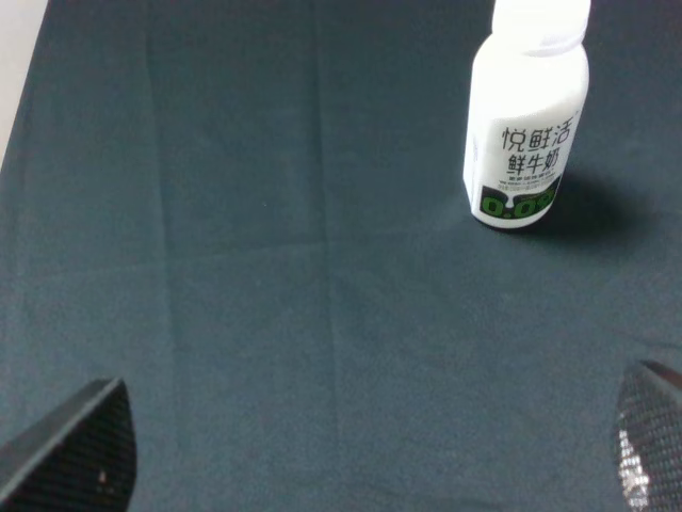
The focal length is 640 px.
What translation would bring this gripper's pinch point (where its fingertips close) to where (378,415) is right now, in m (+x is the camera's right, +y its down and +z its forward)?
(0.013, 0.052, 0.219)

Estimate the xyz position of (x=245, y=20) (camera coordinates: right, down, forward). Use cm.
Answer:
(-7.7, -18.1, 49.4)

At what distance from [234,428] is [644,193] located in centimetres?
27.9

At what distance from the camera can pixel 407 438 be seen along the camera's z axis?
0.336 m

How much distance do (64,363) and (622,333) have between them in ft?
1.022

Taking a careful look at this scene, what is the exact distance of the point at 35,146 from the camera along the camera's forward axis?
1.463 ft

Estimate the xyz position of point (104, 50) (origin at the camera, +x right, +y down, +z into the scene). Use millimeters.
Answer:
(-181, -156, 487)

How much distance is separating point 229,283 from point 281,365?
0.204 ft

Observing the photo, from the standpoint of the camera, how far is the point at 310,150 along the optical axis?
0.430 m

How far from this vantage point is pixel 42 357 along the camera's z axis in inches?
14.60

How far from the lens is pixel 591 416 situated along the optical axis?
10.5 cm

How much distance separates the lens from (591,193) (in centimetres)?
40.1

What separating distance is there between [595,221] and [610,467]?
0.317 metres

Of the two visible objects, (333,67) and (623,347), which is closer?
(623,347)

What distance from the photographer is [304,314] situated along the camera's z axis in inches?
14.71

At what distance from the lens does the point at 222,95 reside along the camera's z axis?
459 mm

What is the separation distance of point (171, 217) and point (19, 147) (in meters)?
0.127

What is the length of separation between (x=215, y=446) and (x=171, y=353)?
0.198 ft

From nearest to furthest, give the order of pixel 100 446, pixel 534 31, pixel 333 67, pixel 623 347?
pixel 100 446
pixel 534 31
pixel 623 347
pixel 333 67

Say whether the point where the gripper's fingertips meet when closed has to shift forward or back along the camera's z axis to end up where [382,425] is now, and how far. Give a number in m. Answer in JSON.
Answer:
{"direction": "forward", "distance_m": 0.217}

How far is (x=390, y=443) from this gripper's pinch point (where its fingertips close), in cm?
22.3

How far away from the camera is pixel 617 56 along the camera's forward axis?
0.453 metres

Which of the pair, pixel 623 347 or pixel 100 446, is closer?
pixel 100 446

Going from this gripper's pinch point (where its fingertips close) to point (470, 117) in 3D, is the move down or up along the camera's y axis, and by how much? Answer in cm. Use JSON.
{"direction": "up", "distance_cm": 10.5}

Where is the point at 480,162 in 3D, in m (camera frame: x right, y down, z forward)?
(0.072, -0.053, 0.351)

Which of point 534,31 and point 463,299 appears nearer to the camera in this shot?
point 534,31

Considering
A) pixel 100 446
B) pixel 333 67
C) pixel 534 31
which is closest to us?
pixel 100 446
